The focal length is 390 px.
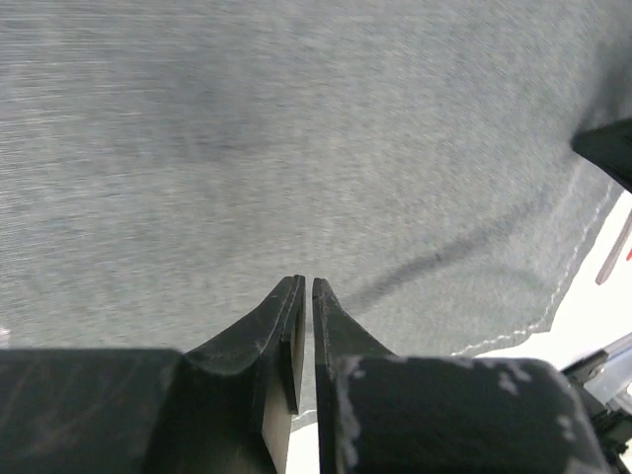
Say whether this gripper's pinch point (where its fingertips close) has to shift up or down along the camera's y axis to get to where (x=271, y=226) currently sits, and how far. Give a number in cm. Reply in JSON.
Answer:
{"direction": "up", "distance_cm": 2.4}

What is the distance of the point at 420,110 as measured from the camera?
0.698 ft

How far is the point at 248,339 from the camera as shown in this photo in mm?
85

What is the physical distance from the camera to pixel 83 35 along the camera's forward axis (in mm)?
136

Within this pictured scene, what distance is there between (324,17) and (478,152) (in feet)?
0.45

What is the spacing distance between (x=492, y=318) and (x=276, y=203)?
280mm

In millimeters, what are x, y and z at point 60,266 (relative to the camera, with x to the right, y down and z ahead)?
(-121, 12, 178)

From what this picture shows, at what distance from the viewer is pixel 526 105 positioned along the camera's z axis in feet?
0.80

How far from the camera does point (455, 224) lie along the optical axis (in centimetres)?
28.1

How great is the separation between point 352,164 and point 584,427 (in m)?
0.19

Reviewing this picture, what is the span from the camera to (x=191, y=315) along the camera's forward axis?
0.23 metres

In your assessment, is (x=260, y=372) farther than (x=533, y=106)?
No

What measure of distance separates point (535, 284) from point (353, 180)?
0.878ft

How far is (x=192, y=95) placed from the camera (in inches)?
6.36

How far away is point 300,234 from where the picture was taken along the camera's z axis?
0.23 meters

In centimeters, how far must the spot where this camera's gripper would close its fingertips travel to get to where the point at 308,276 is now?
9.9

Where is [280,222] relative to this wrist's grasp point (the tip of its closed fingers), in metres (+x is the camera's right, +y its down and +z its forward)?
(-0.017, -0.026, 0.067)

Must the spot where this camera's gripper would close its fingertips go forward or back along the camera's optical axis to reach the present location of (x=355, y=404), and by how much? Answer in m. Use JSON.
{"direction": "back", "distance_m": 0.116}

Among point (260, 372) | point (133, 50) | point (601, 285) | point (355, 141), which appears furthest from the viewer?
point (601, 285)

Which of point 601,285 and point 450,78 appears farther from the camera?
point 601,285

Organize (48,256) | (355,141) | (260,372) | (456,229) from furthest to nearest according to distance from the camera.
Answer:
1. (456,229)
2. (355,141)
3. (48,256)
4. (260,372)

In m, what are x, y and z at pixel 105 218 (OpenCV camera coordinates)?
(-0.098, -0.010, 0.174)

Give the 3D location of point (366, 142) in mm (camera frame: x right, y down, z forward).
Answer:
(25, -53, 211)

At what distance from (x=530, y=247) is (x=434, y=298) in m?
0.10

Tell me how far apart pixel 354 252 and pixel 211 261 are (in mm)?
91

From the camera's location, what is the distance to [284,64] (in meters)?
0.17

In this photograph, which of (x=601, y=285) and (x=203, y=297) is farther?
(x=601, y=285)
